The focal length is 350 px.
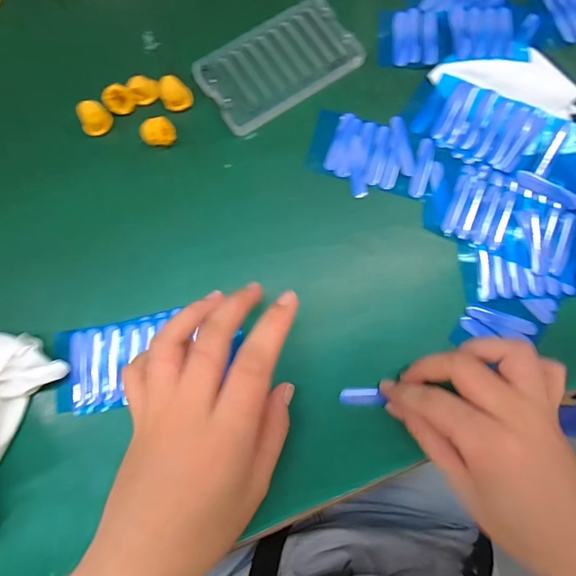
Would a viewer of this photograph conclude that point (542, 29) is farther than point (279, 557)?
No

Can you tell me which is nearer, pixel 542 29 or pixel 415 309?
pixel 415 309

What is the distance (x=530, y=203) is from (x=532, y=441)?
184 mm

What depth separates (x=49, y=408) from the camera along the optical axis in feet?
0.806

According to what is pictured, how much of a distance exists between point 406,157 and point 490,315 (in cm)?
13.5

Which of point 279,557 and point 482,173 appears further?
point 279,557

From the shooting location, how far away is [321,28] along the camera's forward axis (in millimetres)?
284

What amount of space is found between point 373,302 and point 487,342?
0.078 metres

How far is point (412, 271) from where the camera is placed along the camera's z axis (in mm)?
260

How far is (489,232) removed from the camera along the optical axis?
26.2 cm

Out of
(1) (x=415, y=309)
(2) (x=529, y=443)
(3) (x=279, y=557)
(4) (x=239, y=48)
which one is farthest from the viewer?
(3) (x=279, y=557)

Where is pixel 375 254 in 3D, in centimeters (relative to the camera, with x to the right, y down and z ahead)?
(6.6, -2.5, 26.6)

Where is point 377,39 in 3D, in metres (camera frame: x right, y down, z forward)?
(0.076, -0.210, 0.294)

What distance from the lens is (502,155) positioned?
27.1 cm

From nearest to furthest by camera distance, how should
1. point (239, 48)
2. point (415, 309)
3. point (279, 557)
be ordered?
point (415, 309), point (239, 48), point (279, 557)

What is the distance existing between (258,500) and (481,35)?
14.61 inches

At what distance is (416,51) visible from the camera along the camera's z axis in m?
0.290

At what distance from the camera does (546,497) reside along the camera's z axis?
0.561ft

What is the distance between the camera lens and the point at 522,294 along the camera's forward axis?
0.256 m

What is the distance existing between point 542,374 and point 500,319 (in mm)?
62

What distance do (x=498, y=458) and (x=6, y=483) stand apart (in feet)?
0.956

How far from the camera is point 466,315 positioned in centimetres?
25.5

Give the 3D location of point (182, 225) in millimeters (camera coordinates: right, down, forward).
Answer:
(-81, -49, 273)
